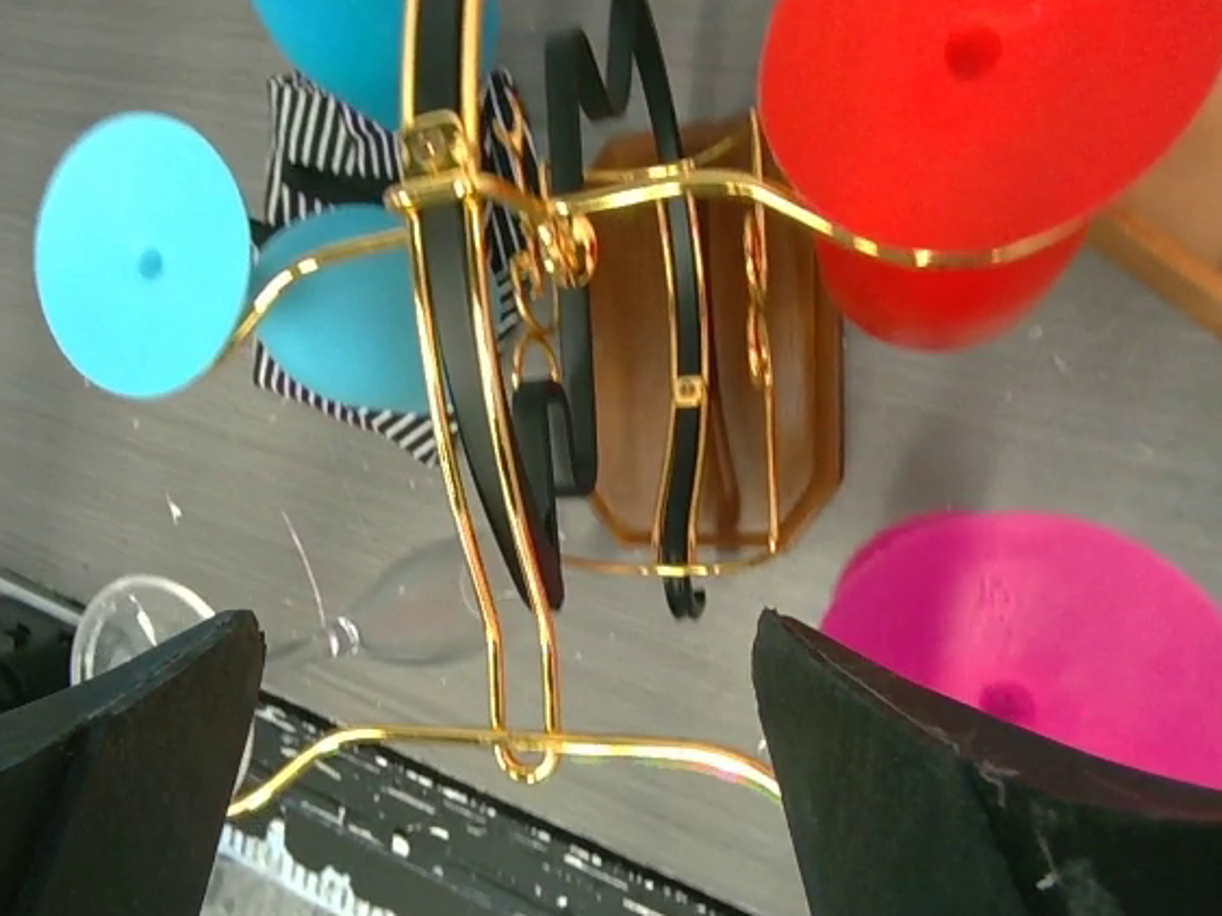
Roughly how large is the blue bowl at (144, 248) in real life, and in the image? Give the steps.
Physical size ≈ 7.5 cm
Opposite edges: (143, 113), (143, 398)
Size in the image = 398 − 113 = 285 px
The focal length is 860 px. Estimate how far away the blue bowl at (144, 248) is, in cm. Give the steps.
Distance = focal length × physical size ÷ size in the image = 860 × 7.5 ÷ 285 = 22.6 cm
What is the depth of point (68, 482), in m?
0.646
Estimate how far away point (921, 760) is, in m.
0.087
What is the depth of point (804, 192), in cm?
16.5
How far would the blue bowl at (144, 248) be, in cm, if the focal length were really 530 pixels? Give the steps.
Distance = focal length × physical size ÷ size in the image = 530 × 7.5 ÷ 285 = 13.9 cm
